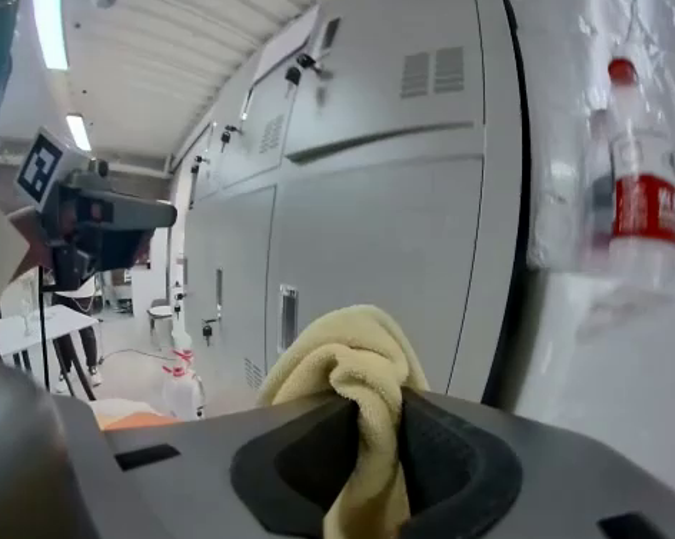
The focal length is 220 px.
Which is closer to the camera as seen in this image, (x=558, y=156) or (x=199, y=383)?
(x=558, y=156)

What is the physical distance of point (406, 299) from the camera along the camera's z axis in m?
0.189

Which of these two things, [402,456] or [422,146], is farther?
[422,146]

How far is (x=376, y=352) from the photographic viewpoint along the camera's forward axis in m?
0.099

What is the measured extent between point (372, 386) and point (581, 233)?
249 millimetres

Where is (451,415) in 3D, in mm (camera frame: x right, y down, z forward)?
(41, 55, 63)

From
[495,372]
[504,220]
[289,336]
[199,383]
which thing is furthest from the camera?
[199,383]

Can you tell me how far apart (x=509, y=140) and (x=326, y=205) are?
7.90 inches

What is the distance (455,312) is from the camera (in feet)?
0.521

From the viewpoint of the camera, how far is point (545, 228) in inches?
6.28

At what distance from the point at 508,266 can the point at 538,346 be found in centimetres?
8.6

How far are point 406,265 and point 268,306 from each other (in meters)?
0.246

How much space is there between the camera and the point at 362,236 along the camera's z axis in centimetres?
22.3

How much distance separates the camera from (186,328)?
2.365 feet

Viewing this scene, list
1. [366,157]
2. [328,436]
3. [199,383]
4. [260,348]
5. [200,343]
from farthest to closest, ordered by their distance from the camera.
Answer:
[199,383] → [200,343] → [260,348] → [366,157] → [328,436]

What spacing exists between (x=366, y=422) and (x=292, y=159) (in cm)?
32.8

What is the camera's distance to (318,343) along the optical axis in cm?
10.3

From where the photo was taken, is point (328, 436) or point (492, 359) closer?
point (328, 436)

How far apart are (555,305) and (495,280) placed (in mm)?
75

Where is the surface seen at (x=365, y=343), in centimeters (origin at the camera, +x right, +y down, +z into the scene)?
(1.3, 3.6, 10.0)

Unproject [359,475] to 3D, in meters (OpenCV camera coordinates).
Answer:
(0.006, 0.106, 0.084)

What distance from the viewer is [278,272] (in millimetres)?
329

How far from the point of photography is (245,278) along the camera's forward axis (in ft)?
1.332
